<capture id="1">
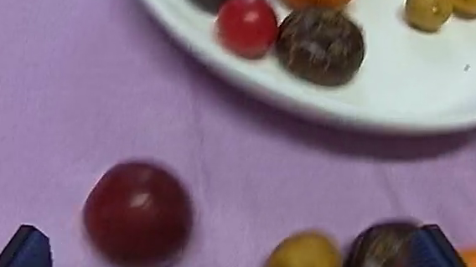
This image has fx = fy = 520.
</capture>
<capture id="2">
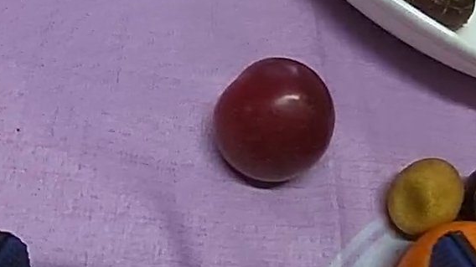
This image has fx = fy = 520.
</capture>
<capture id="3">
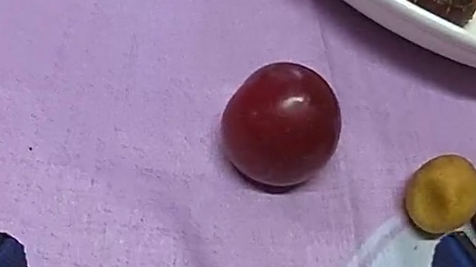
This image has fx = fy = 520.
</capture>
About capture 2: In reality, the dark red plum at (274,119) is 4.0 cm wide.
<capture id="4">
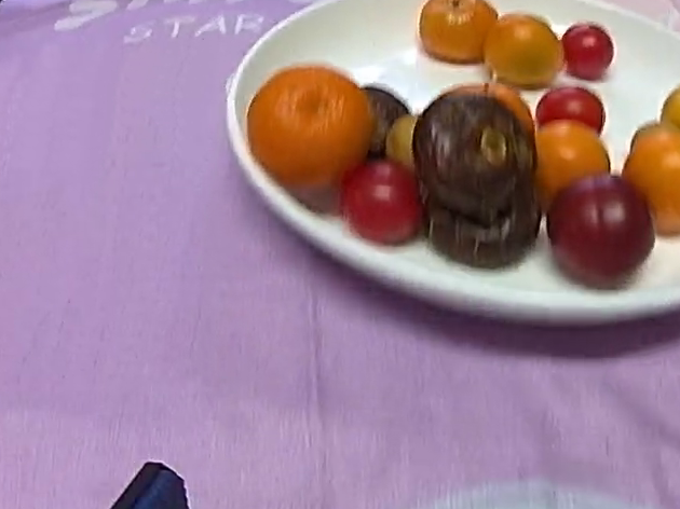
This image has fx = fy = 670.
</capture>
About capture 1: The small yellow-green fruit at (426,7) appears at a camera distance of 27.3 cm.
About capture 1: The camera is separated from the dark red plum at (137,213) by 15.8 cm.
